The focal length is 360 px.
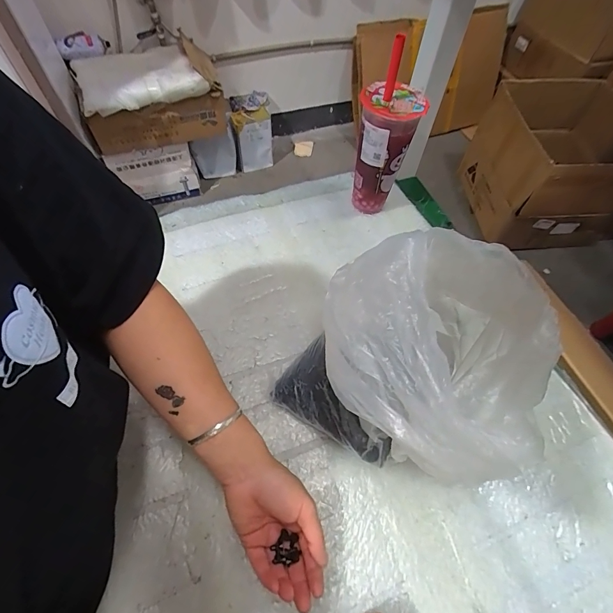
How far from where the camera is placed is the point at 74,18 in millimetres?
1234

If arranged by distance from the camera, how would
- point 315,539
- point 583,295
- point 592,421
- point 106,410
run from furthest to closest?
point 583,295, point 592,421, point 106,410, point 315,539

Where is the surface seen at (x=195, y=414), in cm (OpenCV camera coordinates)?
(-10.1, 9.8, 32.8)

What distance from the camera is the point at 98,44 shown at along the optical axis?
127.8 centimetres

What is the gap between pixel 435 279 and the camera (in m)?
0.319

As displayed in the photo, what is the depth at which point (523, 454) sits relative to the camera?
24.8cm

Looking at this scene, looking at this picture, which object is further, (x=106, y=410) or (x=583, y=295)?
(x=583, y=295)

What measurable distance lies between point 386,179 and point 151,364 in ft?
1.390

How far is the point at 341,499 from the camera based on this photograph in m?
0.391

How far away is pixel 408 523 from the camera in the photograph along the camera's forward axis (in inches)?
15.06

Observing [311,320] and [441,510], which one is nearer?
[441,510]

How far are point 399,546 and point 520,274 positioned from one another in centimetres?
29.5

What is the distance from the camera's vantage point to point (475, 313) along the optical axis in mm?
326

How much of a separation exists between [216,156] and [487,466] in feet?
5.533

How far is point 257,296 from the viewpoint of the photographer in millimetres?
519

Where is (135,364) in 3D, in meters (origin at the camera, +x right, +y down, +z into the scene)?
(-0.152, 0.052, 0.322)

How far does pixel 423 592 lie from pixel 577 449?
0.249 meters

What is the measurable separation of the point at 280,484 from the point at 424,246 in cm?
24.6

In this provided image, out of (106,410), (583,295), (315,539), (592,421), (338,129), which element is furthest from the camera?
(338,129)

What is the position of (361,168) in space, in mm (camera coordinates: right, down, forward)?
(83, -207, 541)

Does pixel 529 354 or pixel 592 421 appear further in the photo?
pixel 592 421

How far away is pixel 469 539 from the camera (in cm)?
37.8

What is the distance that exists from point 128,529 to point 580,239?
1950 mm
